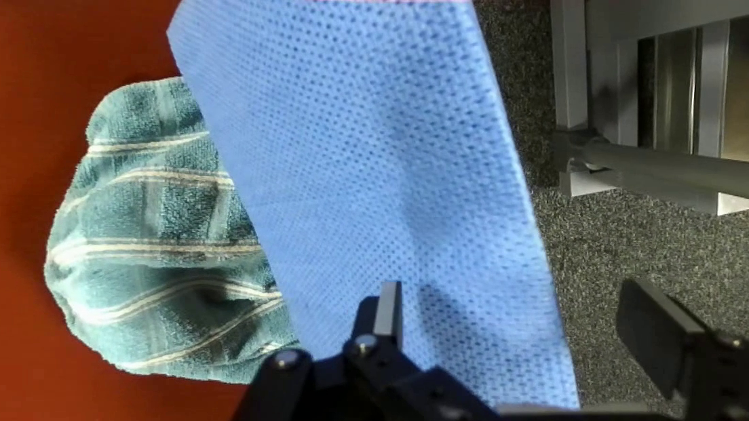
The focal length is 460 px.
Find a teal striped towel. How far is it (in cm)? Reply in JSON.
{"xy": [153, 251], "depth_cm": 35.5}
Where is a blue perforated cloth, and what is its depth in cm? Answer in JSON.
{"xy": [370, 170], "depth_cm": 16.8}
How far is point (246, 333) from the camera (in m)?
0.46
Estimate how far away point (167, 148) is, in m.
0.38
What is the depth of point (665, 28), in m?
0.62
